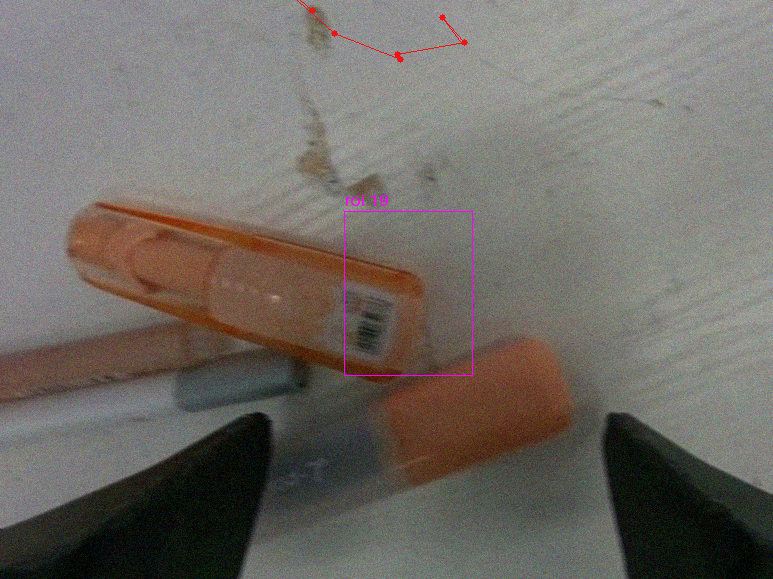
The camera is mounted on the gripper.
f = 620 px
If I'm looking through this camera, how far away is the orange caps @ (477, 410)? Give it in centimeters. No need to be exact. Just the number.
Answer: 14
